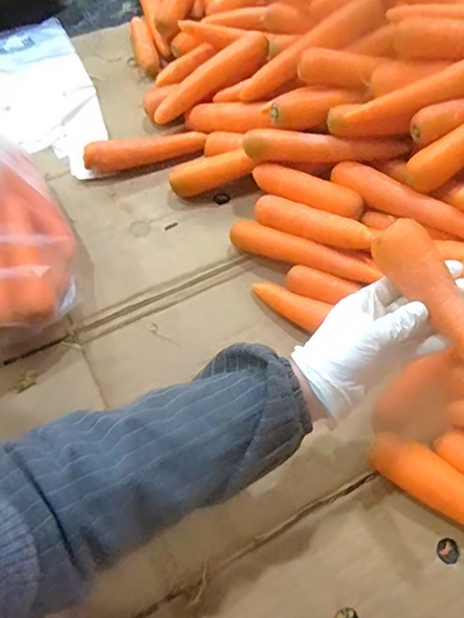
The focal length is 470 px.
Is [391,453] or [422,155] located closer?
[391,453]

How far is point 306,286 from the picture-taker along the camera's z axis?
0.544 meters

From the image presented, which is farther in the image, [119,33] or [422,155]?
[119,33]

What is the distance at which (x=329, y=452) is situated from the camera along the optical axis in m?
0.482

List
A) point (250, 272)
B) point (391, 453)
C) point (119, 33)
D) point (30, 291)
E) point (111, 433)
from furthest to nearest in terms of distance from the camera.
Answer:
point (119, 33)
point (250, 272)
point (30, 291)
point (391, 453)
point (111, 433)

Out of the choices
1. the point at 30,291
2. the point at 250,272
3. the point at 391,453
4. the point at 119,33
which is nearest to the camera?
the point at 391,453

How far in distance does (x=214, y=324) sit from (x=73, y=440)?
0.263 metres

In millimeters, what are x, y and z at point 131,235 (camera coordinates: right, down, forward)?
(-124, -91, 617)

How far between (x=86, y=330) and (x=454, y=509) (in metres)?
0.426

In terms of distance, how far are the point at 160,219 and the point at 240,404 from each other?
357mm

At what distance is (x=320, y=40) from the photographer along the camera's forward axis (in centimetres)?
57.8

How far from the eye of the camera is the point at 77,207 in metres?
0.638

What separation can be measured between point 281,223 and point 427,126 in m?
0.193

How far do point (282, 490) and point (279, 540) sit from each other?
4.5 cm

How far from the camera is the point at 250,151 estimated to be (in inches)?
23.18

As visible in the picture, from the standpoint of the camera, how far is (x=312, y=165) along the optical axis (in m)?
0.583

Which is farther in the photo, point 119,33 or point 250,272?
point 119,33

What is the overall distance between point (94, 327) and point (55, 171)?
0.777 ft

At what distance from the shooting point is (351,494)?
0.463m

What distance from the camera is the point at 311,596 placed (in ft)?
1.398

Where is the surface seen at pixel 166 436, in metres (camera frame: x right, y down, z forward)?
(-0.043, 0.087, 0.323)

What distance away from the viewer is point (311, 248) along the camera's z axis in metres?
0.547

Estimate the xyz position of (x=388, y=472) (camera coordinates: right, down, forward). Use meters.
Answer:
(0.154, 0.161, 0.446)
